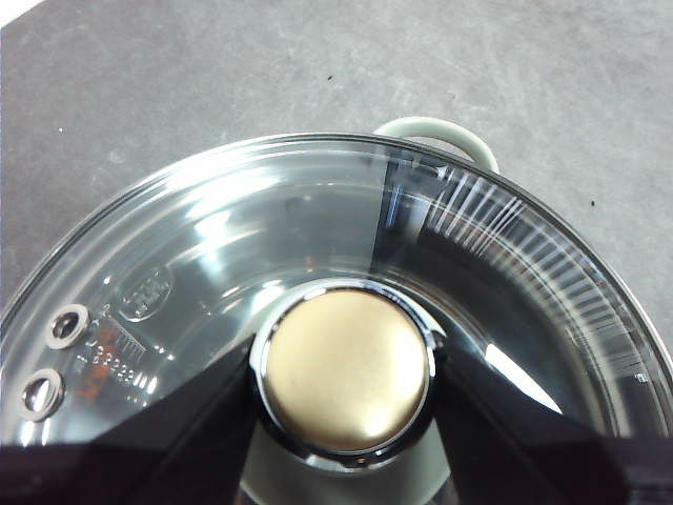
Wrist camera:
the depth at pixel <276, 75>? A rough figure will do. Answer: 0.43 meters
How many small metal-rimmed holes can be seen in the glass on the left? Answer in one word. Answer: Two
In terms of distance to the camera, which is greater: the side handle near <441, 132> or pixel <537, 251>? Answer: the side handle near <441, 132>
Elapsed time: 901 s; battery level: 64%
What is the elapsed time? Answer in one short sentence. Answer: The elapsed time is 901 s.
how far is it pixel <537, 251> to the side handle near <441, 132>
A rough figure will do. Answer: 0.09 meters
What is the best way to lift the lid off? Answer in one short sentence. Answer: Grip the round knob in the middle and lift it straight up, keeping the glass level.
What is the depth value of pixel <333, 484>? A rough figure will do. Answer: 0.12 meters
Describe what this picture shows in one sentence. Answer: A clear glass lid with a gold-topped round knob sits on a pot with a pale green handle, on a grey surface, with dark gripper fingers at the bottom edge.
